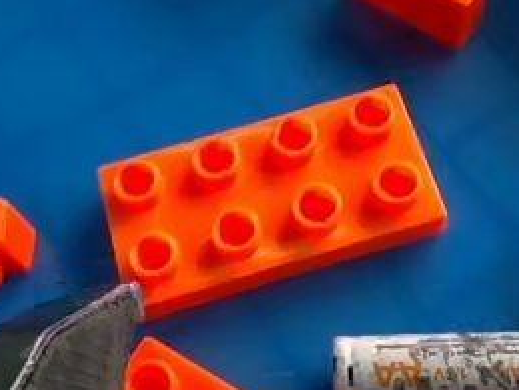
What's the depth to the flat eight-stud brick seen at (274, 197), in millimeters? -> around 155mm
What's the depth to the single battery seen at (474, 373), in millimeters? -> around 131mm
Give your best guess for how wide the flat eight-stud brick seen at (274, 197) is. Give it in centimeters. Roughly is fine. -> around 3cm
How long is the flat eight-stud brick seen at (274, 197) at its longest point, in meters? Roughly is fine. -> around 0.06m
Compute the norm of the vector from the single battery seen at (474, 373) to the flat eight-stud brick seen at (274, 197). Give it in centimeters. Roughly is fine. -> around 5cm
